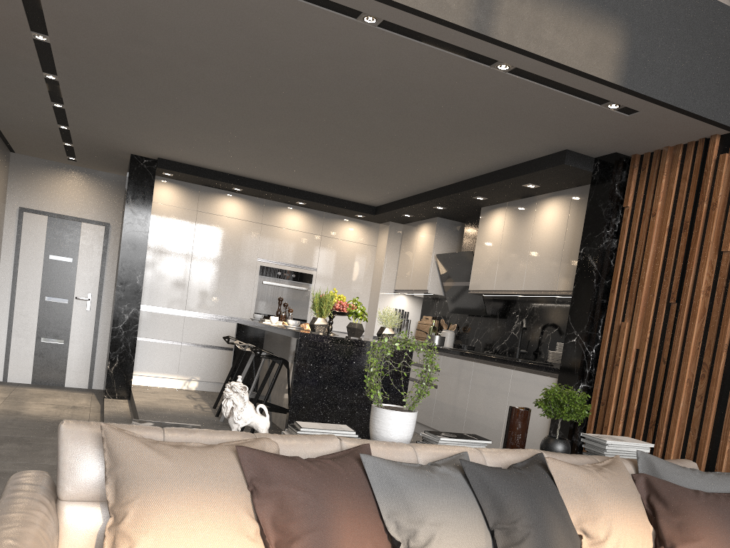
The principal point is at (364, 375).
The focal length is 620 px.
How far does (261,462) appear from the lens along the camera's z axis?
6.60ft

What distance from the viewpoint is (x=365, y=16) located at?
284 cm

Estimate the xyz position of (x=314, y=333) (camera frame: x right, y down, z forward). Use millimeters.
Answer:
(-361, -303, 4487)

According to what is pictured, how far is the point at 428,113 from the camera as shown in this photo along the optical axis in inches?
156

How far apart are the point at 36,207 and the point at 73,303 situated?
45.7 inches

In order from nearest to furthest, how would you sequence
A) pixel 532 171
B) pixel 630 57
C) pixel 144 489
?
pixel 144 489 → pixel 630 57 → pixel 532 171

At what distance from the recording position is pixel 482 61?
3142 millimetres

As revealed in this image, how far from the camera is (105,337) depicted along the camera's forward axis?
7.77 meters

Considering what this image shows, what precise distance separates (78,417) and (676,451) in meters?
5.16

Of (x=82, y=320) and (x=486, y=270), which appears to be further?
(x=82, y=320)

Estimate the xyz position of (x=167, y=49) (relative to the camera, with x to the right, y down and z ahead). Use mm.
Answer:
(-1119, -1849, 3541)

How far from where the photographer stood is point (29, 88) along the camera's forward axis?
463 cm

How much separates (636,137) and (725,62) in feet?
1.91

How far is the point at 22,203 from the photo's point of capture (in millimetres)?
7250

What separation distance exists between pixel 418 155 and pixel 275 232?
9.22ft

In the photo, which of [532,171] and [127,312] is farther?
[127,312]

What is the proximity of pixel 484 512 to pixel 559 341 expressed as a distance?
350 centimetres

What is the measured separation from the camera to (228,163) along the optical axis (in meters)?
6.17

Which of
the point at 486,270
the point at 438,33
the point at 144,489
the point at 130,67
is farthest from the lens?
the point at 486,270

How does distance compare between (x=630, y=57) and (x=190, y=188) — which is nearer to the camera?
(x=630, y=57)

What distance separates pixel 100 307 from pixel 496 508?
264 inches

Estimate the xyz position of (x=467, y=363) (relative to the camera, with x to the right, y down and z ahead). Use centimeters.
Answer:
(93, -11, 567)

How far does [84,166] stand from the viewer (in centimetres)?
738
